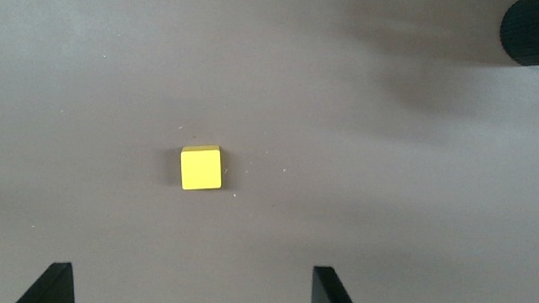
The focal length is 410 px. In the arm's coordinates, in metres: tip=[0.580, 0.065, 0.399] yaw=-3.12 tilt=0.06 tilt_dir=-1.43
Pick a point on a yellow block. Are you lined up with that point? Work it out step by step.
Yellow block: at (201, 160)
Going straight down, the gripper lands at: (214, 158)
Error right in the picture ≈ -0.016 m
Error up in the picture ≈ -0.002 m
Picture right, in the arm's axes = (cos(yaw), sin(yaw)) = (cos(-3.12), sin(-3.12)) = (-1.000, -0.022)
Picture up, in the arm's axes = (-sin(yaw), cos(yaw)) = (0.022, -1.000)
Move = error right × picture right + error up × picture up = -0.016 × (-1.000, -0.022) + (-0.002) × (0.022, -1.000) = (0.016, 0.002) m
Goal = tip + move = (0.580, 0.065) + (0.016, 0.002) = (0.596, 0.067) m
Distance to move = √(0.016² + 0.002²) = 0.016 m
Lined up (within 0.02 m)? 0.016 < 0.02, so yes
